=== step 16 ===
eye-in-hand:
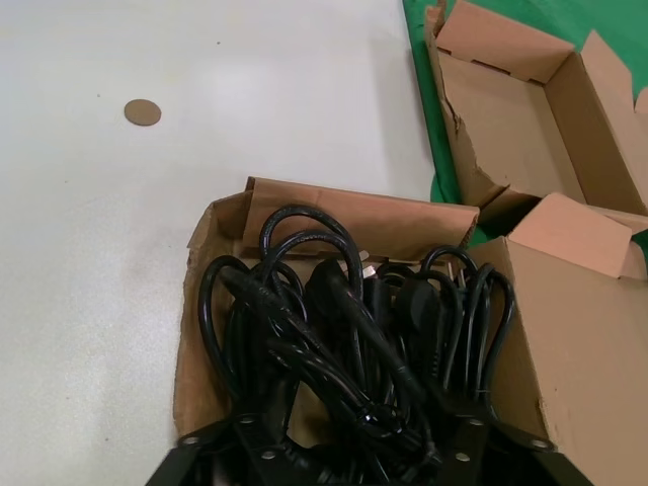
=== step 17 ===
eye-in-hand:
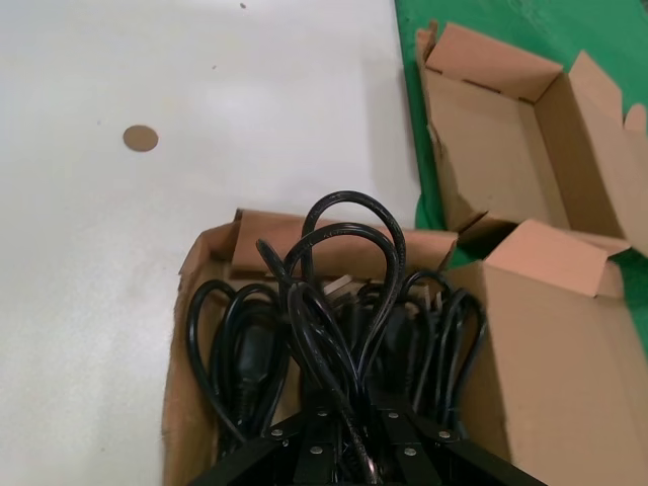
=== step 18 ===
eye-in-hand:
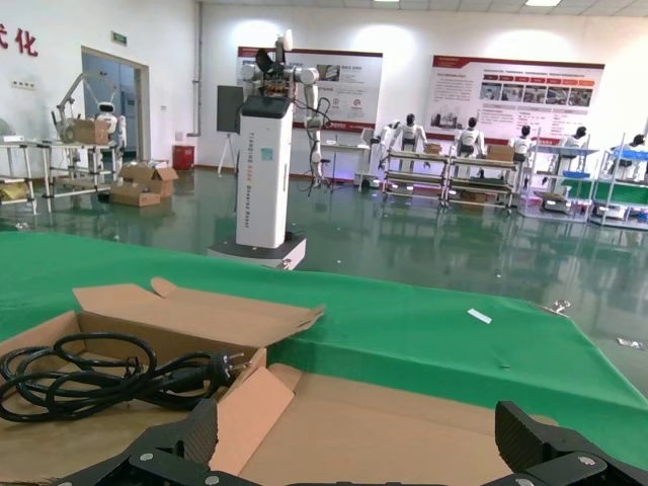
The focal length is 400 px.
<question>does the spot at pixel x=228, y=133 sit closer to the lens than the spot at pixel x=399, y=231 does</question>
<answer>no</answer>
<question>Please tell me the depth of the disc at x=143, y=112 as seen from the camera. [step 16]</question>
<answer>The range from the camera to the disc at x=143, y=112 is 30.2 cm.</answer>
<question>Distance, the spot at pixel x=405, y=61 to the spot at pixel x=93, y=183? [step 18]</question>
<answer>The 3D distance between the spot at pixel x=405, y=61 and the spot at pixel x=93, y=183 comes to 476.6 cm.</answer>
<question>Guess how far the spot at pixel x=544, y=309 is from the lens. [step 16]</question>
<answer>The distance from the camera to the spot at pixel x=544, y=309 is 30.0 cm.</answer>
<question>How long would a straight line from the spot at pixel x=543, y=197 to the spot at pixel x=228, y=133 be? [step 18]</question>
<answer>distance from the spot at pixel x=543, y=197 to the spot at pixel x=228, y=133 is roughly 501.3 cm</answer>
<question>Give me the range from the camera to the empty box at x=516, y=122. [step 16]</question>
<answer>The empty box at x=516, y=122 has a depth from the camera of 45.4 cm.</answer>
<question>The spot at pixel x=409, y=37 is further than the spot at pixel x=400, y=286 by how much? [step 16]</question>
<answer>With the spot at pixel x=400, y=286 set to zero depth, the spot at pixel x=409, y=37 sits at 18.2 cm.</answer>
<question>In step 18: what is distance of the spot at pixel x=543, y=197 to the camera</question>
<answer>The camera sees the spot at pixel x=543, y=197 at a depth of 562.8 cm.</answer>
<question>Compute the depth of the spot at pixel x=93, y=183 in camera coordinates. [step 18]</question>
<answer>The spot at pixel x=93, y=183 has a depth from the camera of 490.8 cm.</answer>
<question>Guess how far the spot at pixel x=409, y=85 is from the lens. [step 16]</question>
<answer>The estimated depth of the spot at pixel x=409, y=85 from the camera is 42.5 cm.</answer>
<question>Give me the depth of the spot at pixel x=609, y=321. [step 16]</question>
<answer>The range from the camera to the spot at pixel x=609, y=321 is 34.7 cm.</answer>
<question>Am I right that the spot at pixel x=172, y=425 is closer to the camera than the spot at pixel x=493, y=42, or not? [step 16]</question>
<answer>yes</answer>
